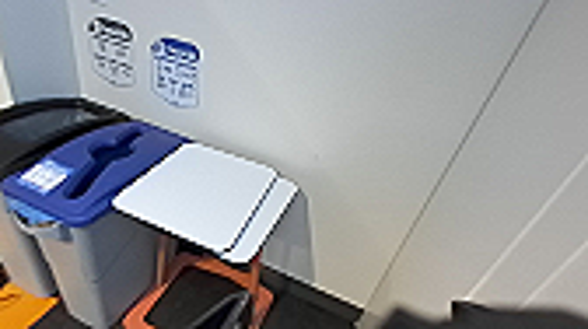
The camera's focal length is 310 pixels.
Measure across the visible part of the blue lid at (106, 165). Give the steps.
Real size ≈ 49.2 cm
Endpoints: (36, 208), (165, 130)
Apparent size = √((165 − 36)² + (208 − 130)²) = 151 px
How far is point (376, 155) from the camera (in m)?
1.067
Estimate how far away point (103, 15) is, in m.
1.123
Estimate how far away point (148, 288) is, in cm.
131.4
